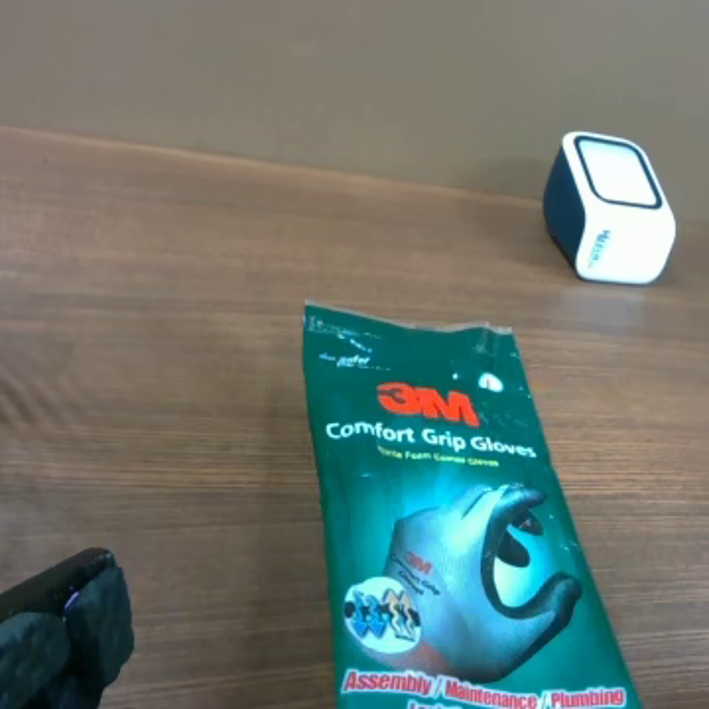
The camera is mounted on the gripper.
What distance separates the small white scanner box from the camera? Use a full sentence. The depth of the small white scanner box is 52.4 centimeters.
What's the small white scanner box's width? Use a full sentence. The physical width of the small white scanner box comes out to 10.9 centimeters.
